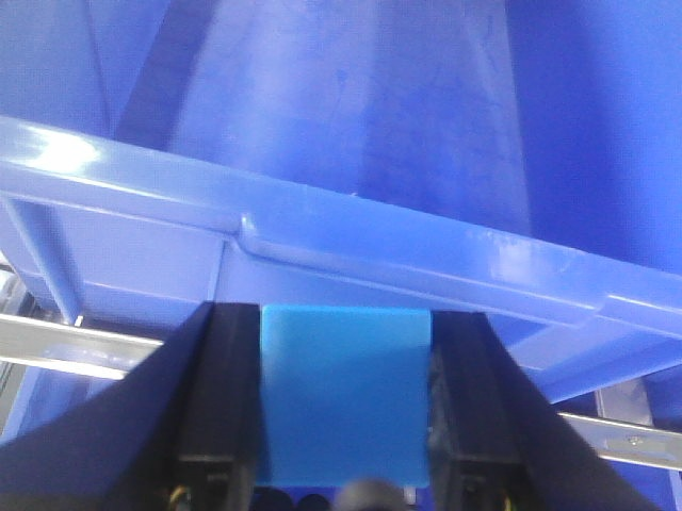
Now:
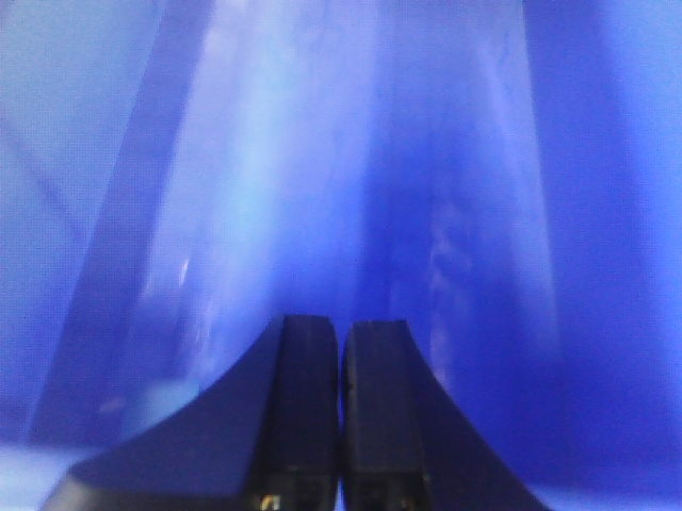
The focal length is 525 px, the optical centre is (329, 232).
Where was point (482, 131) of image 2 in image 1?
[468, 88]
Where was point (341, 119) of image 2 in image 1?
[345, 63]
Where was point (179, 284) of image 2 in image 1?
hidden
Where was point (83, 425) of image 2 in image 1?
hidden
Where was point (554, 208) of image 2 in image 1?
[531, 152]
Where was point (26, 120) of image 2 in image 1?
out of view
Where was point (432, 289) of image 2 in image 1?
[422, 207]
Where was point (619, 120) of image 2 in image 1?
[590, 65]
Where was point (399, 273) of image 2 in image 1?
[393, 191]
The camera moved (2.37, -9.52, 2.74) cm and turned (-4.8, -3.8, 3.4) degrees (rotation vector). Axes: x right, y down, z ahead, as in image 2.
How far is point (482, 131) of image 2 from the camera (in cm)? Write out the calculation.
In image 1: (468, 88)
Lens distortion: small
With the camera's turn undone = (468, 88) rotated by (4.8, 3.8, -3.4) degrees = (500, 27)
Parallax in y = 27 - 131 = -104 px
Pixels from centre = 27 - 232 = -205 px
Depth = (focal length * move down - pixels from centre * move ahead) / parallax = (525 * (-9.52) - (-205) * 2.74) / (-104) = (-4998 - (-561.7)) / (-104) = -4436.3 / (-104) = 42.7 cm
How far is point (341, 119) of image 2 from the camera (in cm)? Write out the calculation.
In image 1: (345, 63)
Lens distortion: small
With the camera's turn undone = (345, 63) rotated by (4.8, 3.8, -3.4) degrees = (369, 11)
Parallax in y = 11 - 119 = -108 px
Pixels from centre = 11 - 232 = -221 px
Depth = (focal length * move down - pixels from centre * move ahead) / parallax = (525 * (-9.52) - (-221) * 2.74) / (-108) = (-4998 - (-605.54)) / (-108) = -4392.46 / (-108) = 40.7 cm
